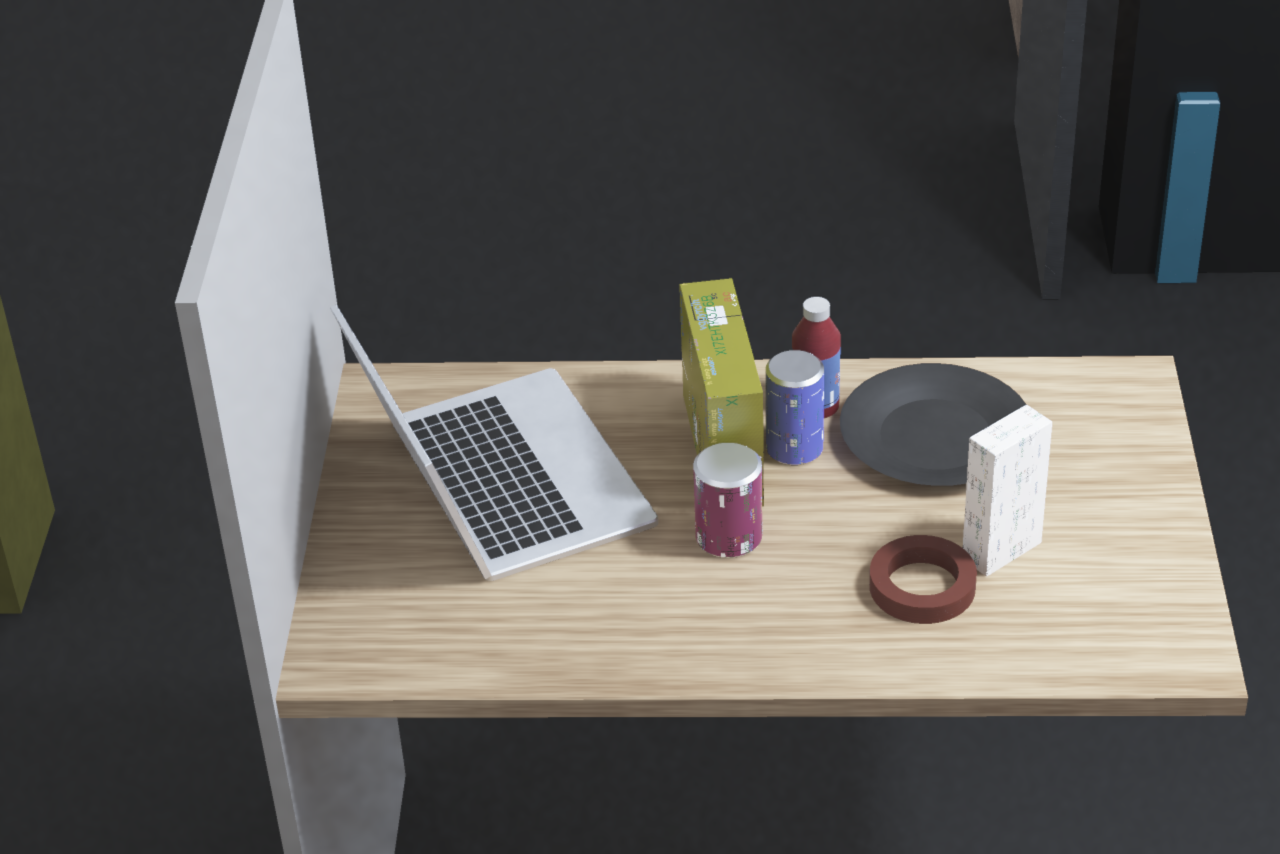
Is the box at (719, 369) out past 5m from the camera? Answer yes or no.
no
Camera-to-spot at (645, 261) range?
4.40m
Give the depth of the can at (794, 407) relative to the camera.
2.74m
